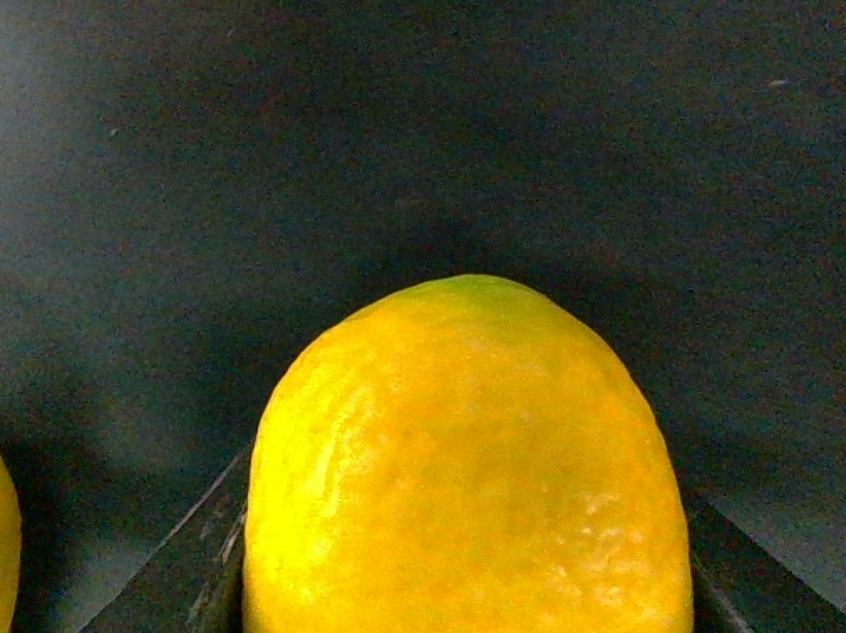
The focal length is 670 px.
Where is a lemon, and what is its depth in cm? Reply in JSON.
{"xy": [468, 519], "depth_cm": 6.3}
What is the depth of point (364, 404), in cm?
6.7
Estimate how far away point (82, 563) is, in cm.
12.2
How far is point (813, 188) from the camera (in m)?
0.129
